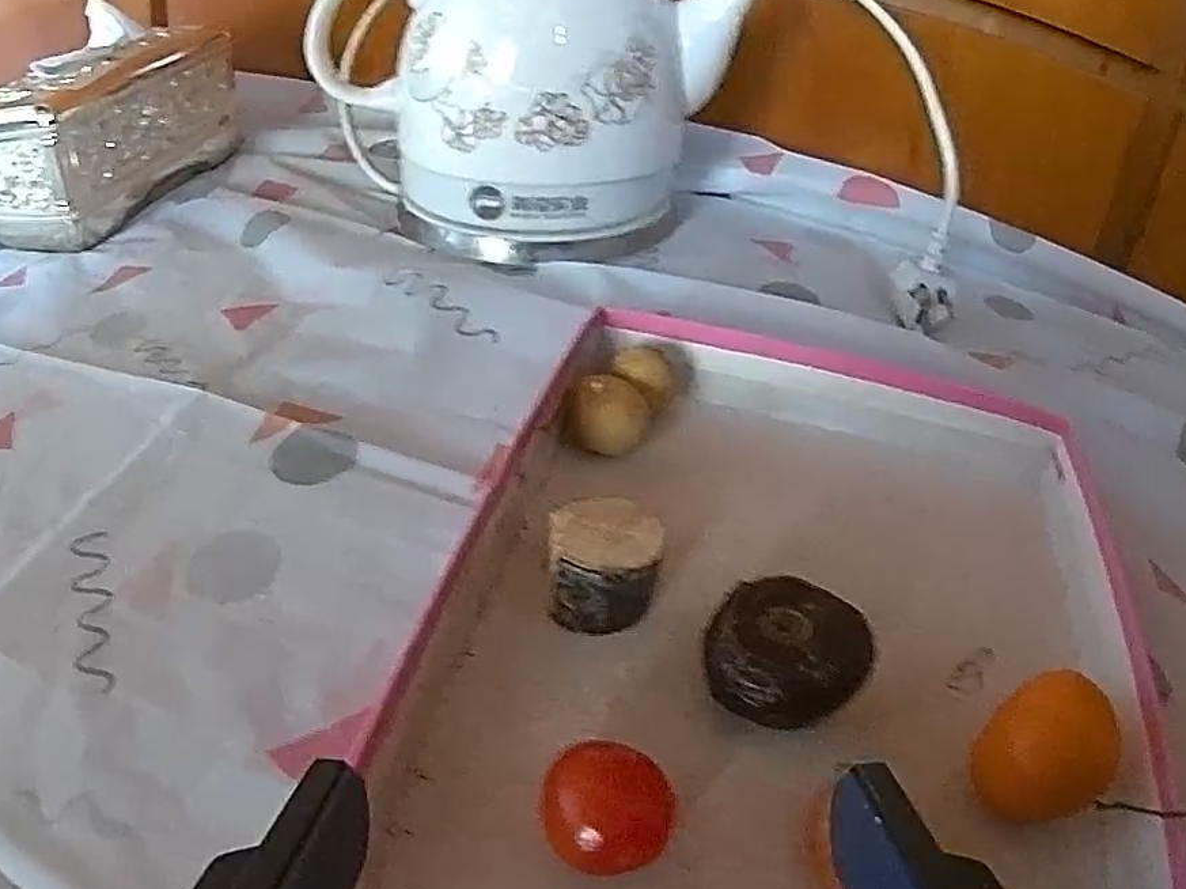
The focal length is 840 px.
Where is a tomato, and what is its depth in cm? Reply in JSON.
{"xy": [607, 806], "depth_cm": 16.3}
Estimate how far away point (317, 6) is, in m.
0.342
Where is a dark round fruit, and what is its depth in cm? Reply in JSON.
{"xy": [788, 653], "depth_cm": 19.5}
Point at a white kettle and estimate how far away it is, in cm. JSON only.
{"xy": [550, 79], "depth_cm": 32.8}
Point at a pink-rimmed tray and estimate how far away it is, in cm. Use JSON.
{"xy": [1094, 549], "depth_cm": 23.4}
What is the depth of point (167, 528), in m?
0.244
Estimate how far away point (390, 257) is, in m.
0.373
